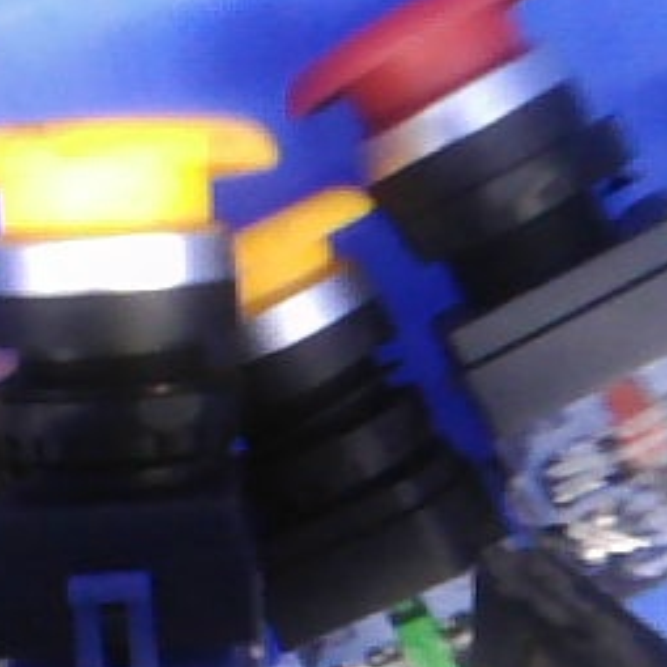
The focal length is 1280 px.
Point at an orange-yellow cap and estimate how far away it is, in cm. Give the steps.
Position in the image: (111, 173)
Opposite edges: (98, 118), (104, 230)
Apparent size = sqrt((104 - 98)^2 + (230 - 118)^2) = 112 px
Physical size ≈ 1.1 cm
Distance = focal length * physical size / apparent size = 1280 * 1.1 / 112 = 12.6 cm
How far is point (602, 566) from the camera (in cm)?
15.9
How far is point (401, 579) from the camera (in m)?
0.160
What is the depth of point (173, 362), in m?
0.134
